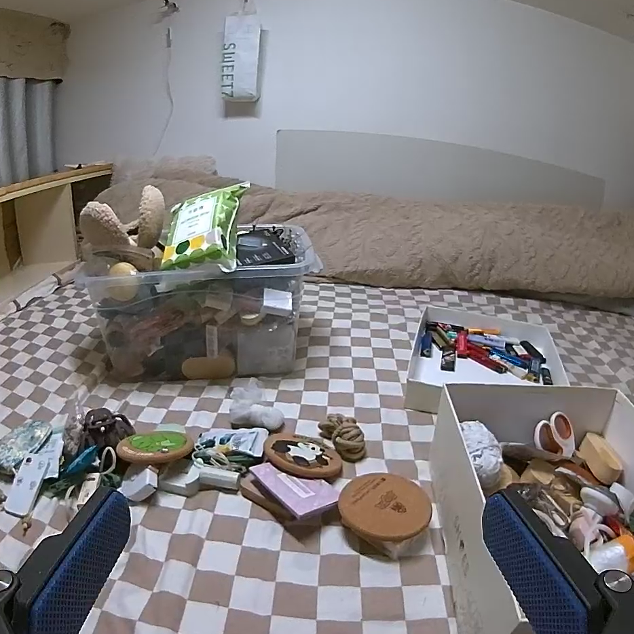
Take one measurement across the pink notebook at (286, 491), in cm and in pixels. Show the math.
Physical size ≈ 8.4 cm
Edge pixels: (258, 483), (335, 506)
Apparent size = √((335 - 258)² + (506 - 483)²) = 80 px
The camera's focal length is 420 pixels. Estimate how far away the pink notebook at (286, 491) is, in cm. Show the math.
Depth = focal length · physical size / apparent size = 420 · 8.4 / 80 = 44.1 cm
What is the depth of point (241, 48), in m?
0.975
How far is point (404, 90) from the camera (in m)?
1.083
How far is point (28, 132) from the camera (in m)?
1.085
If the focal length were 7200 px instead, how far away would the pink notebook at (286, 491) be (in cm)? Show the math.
Depth = focal length · physical size / apparent size = 7200 · 8.4 / 80 = 756.0 cm
